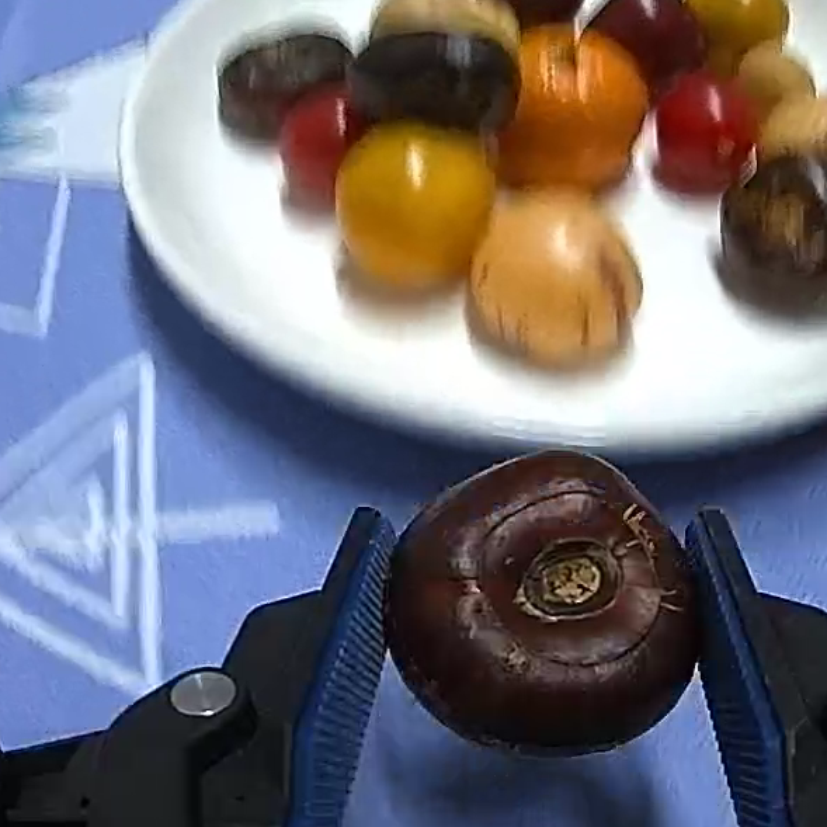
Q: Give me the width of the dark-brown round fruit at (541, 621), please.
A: 4.0cm
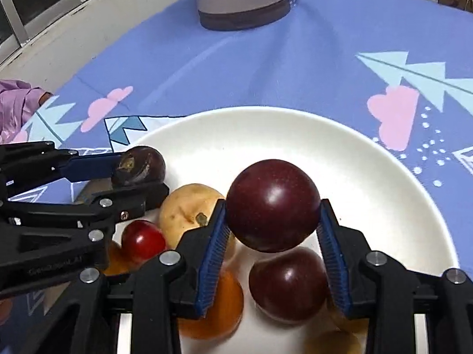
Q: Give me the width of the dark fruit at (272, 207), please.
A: 3.8cm
